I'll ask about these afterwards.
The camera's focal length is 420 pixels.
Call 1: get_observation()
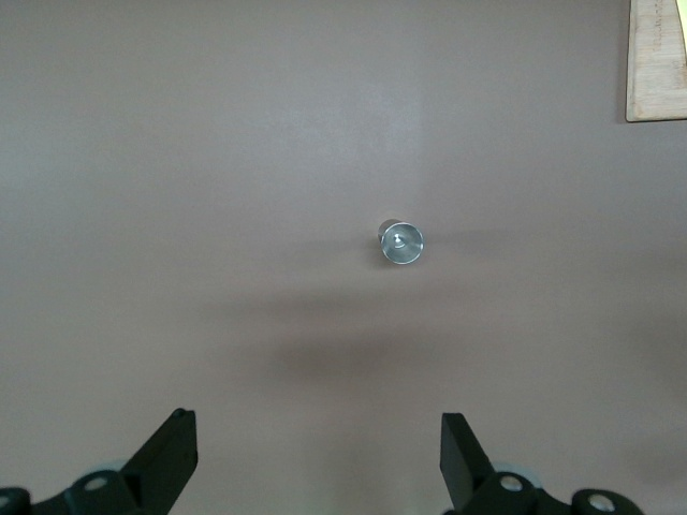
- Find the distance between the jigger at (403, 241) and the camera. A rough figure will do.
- About 527 mm
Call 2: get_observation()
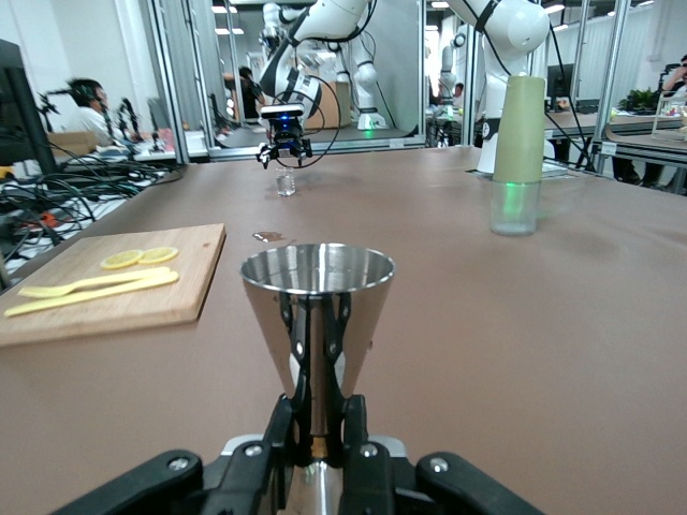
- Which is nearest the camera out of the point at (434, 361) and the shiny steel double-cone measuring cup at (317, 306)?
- The shiny steel double-cone measuring cup at (317, 306)
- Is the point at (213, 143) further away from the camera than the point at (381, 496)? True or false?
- True
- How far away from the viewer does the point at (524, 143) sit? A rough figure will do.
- About 606 mm
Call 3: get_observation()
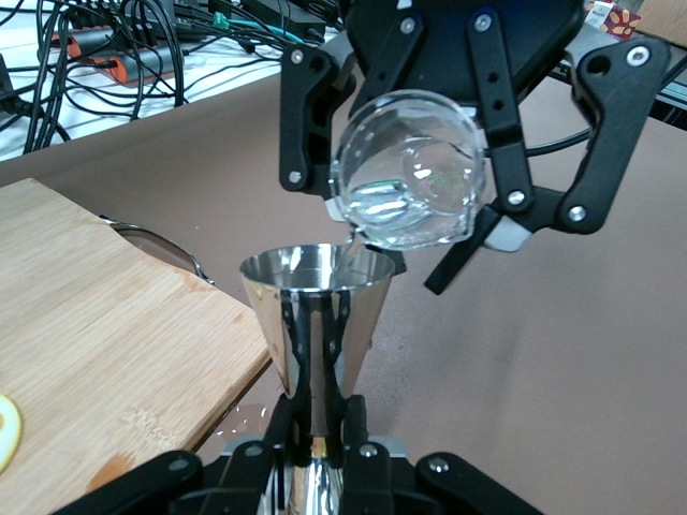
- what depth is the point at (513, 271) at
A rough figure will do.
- About 401 mm
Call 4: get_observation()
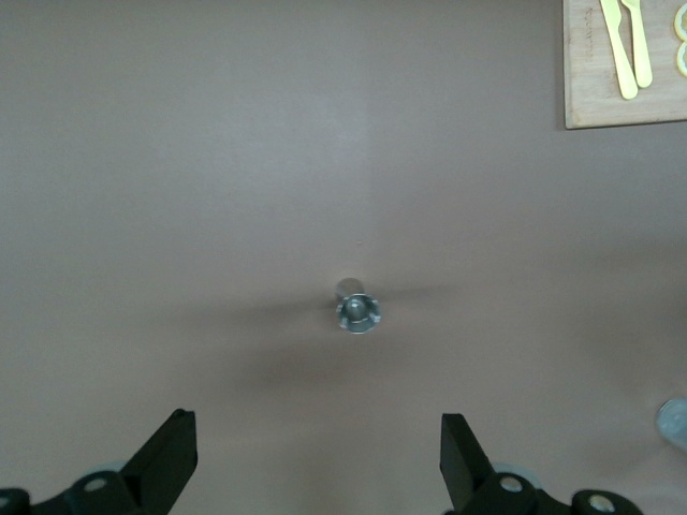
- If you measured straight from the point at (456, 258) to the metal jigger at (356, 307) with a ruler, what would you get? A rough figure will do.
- About 176 mm
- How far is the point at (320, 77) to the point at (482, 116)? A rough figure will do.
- About 225 mm
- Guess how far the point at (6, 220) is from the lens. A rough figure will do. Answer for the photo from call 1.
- About 579 mm
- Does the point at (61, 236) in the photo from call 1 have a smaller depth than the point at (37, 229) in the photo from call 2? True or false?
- True
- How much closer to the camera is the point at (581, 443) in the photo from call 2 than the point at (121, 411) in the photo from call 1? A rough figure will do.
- 364 mm
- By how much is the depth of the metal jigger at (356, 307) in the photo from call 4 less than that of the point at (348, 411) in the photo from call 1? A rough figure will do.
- 117 mm
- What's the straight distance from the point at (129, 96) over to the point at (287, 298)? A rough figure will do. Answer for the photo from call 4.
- About 328 mm
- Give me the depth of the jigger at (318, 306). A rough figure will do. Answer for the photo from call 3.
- About 113 mm
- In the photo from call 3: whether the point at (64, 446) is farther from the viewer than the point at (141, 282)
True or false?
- False
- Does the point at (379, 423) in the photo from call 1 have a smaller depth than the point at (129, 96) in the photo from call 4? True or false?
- False
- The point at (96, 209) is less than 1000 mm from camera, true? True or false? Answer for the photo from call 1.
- True
